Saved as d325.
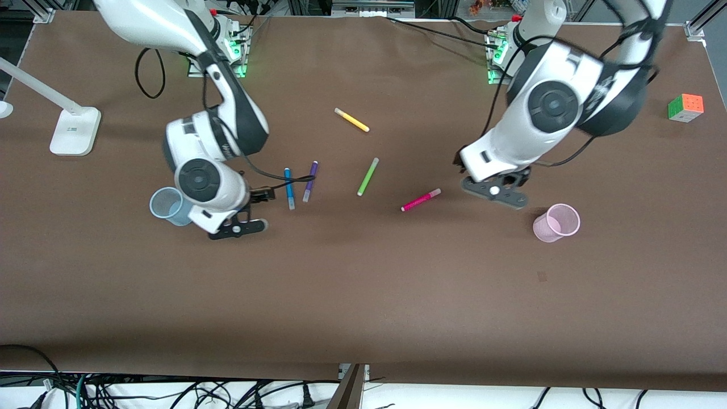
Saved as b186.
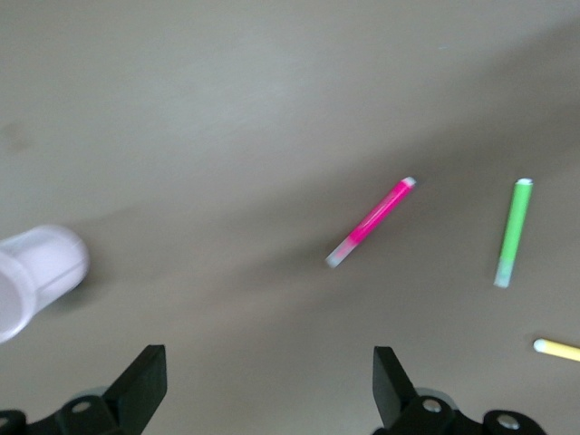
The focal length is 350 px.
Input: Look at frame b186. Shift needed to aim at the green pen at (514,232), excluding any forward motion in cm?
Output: Right 26.7 cm; up 2.8 cm
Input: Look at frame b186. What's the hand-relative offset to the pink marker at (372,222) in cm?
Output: Right 10.0 cm; up 4.0 cm; forward 24.2 cm
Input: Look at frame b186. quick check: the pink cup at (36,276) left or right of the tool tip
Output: Left
